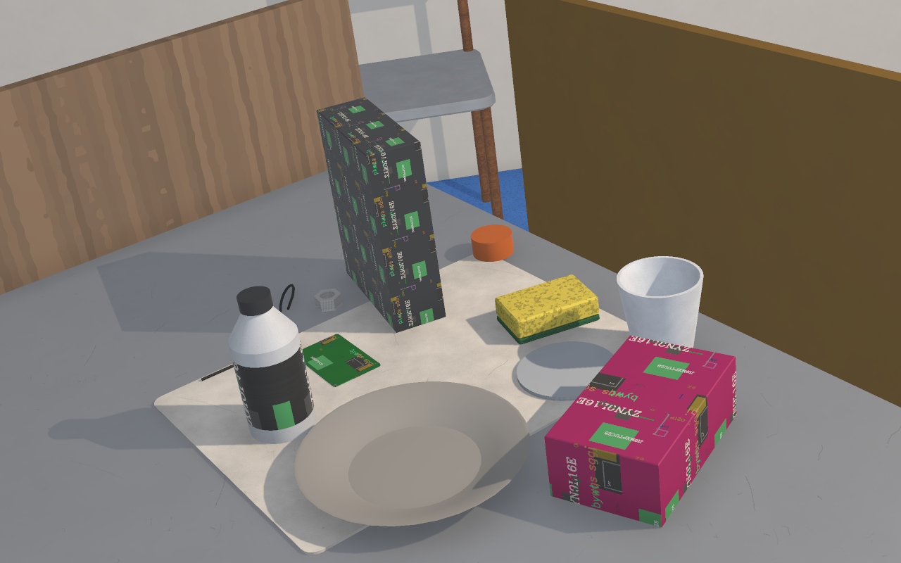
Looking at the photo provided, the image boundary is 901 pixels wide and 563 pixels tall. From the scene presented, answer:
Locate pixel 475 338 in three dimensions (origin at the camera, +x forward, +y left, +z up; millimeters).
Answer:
(1225, -25, -57)

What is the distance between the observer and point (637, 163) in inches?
65.26

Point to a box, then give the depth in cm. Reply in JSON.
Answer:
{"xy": [383, 212], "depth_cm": 119.0}

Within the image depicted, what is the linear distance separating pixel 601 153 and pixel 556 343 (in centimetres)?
58.7

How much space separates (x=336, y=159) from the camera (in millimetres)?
1269

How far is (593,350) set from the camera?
1.17 meters

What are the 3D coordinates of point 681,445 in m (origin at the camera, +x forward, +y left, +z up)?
(0.954, -0.180, -0.128)

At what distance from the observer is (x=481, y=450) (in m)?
1.05

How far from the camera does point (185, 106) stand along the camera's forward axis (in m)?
1.51

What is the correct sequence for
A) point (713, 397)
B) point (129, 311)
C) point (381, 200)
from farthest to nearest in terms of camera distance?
1. point (129, 311)
2. point (381, 200)
3. point (713, 397)

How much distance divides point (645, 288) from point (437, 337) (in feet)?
0.71

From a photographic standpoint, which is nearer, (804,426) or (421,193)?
(804,426)

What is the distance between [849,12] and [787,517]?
3.00 meters

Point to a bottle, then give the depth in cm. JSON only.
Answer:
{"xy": [270, 370], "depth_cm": 107.0}

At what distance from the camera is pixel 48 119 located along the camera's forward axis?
1.42 m

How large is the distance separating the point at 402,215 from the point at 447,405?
0.675ft

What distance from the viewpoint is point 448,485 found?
1016 millimetres

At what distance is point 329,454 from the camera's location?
1.06 meters

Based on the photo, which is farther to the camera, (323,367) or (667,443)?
(323,367)
